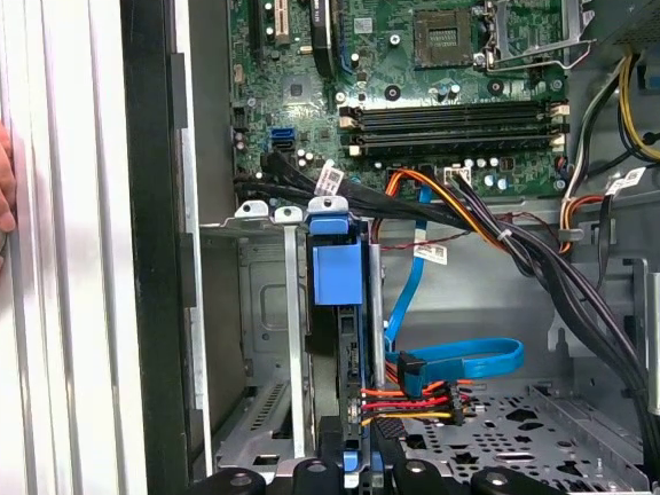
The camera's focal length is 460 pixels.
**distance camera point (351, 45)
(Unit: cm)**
About 34.2 cm from the camera.

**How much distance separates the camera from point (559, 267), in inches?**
About 10.2 in from the camera.

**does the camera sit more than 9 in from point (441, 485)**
No

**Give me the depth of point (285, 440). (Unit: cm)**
It's roughly 23.6 cm from the lens.

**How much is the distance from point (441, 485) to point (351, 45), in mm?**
315 mm

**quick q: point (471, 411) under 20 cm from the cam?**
No

